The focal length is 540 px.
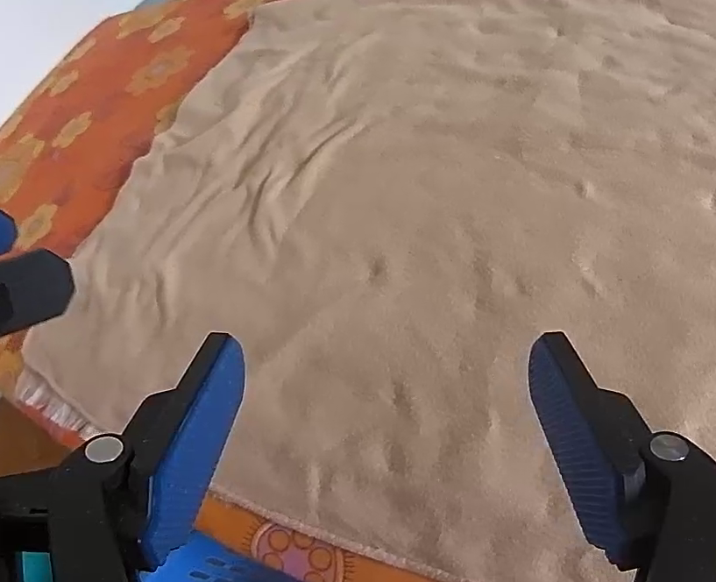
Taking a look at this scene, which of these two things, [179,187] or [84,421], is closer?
[84,421]

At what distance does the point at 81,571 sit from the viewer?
58mm

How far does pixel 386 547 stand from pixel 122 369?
0.21 meters

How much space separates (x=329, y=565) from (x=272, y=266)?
7.50 inches

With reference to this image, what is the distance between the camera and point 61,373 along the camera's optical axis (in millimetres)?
364

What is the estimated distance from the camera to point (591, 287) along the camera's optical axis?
0.28m

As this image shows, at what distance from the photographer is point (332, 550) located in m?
0.25

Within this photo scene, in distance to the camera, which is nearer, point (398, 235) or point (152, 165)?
point (398, 235)

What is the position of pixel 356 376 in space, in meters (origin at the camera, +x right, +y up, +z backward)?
(-0.001, -0.047, -0.292)

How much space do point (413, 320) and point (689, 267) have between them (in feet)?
0.52

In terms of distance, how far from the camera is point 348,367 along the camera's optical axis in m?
0.30

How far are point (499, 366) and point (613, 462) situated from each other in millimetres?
196

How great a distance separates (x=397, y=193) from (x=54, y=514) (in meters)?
0.31

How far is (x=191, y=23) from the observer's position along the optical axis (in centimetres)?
68.2

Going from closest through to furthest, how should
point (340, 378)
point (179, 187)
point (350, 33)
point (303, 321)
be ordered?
point (340, 378) < point (303, 321) < point (179, 187) < point (350, 33)

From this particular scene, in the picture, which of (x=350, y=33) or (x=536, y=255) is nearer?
(x=536, y=255)

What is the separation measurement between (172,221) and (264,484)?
22.6 centimetres

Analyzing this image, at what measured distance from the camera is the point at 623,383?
0.24m

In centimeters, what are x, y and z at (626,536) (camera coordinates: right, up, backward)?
(3.8, -3.8, -6.7)

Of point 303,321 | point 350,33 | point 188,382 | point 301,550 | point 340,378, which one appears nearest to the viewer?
point 188,382

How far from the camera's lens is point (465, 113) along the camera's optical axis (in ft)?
1.24

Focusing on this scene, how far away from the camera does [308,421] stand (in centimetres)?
28.8

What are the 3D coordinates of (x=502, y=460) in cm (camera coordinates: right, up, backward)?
(6.7, -8.3, -24.4)
